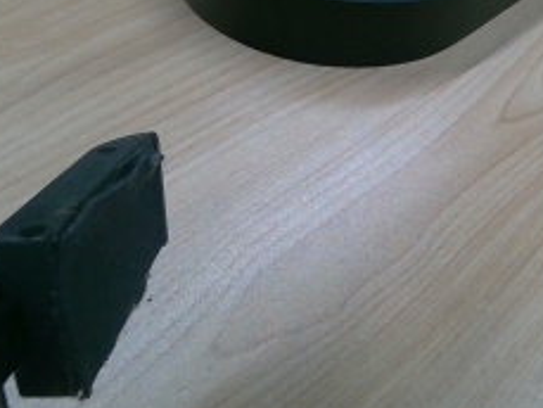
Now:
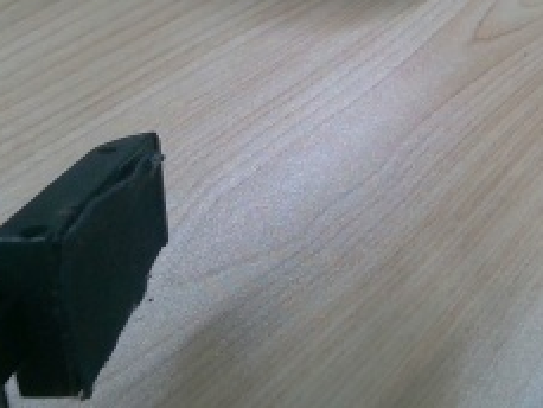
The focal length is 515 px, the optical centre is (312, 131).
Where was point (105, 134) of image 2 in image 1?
hidden
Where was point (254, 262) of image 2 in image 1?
[294, 335]
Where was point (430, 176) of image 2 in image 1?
[461, 255]
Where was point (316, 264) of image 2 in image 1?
[353, 340]
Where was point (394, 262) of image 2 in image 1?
[428, 341]
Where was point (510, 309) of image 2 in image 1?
[541, 394]
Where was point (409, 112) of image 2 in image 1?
[440, 190]
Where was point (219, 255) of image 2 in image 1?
[261, 327]
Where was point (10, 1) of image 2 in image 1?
[69, 69]
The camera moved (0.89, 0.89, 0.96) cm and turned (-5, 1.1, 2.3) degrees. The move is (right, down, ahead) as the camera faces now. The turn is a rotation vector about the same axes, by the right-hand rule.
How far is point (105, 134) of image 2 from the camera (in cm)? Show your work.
Match in image 1: hidden, so can't triangulate
Depth ≈ 14.5 cm
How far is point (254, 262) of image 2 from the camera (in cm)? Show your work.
Match in image 1: (294, 335)
Lens distortion: small
Without the rotation = (294, 335) rotated by (5, -1.1, -2.3) degrees = (292, 285)
Shift in x = 292 − 254 = 38 px
Pixels from centre = 292 − 312 = -20 px
Depth = (focal length × move right − pixels from centre × move ahead) ÷ shift = (515 × 0.89 − (-20) × 0.96) ÷ 38 = (458.35 − (-19.2)) ÷ 38 = 477.55 ÷ 38 = 12.6 cm
